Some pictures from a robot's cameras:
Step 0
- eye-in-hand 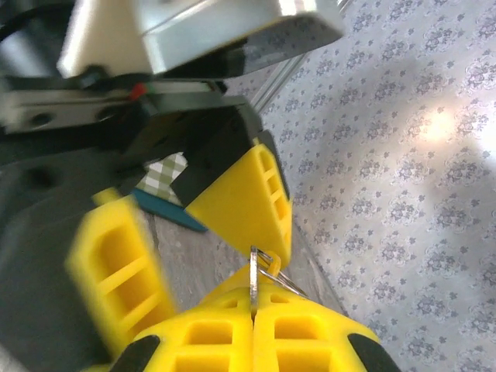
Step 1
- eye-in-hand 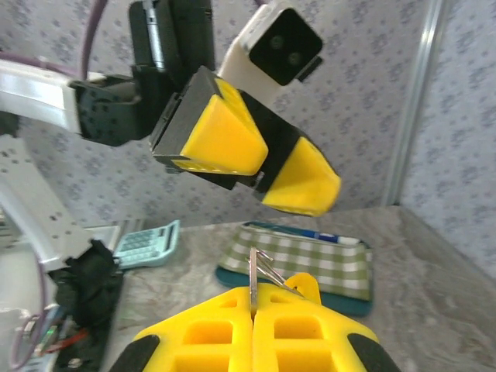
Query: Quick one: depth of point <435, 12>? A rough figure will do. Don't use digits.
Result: six hundred eighty-two millimetres
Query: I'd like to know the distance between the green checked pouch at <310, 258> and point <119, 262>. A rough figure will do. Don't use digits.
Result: four hundred seven millimetres
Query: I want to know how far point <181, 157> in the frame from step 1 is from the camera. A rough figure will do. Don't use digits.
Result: one hundred forty-nine millimetres
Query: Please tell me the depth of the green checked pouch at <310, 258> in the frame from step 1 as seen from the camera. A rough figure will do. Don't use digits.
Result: six hundred fifty-five millimetres
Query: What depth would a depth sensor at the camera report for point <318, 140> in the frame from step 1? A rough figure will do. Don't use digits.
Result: seven hundred ninety-nine millimetres
